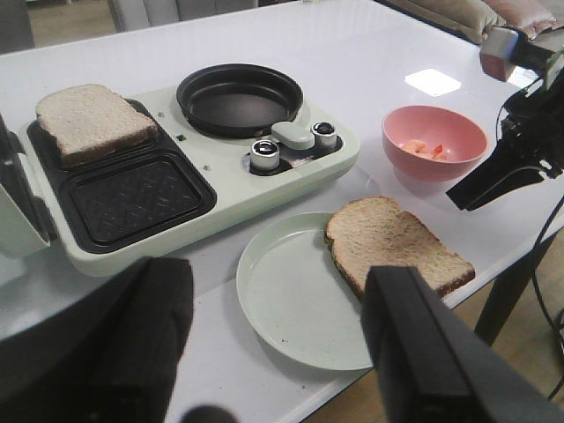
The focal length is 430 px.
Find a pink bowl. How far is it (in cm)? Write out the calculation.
Pixel: (434, 125)
Edges: (383, 143), (486, 143)
Size in the image = 486 - 383 = 103 px
Physical size: about 13.4 cm
Distance = focal length * physical size / size in the image = 430 * 13.4 / 103 = 55.9 cm
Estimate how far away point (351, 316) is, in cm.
41.7
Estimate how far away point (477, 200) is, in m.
0.386
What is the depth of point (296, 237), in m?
0.487
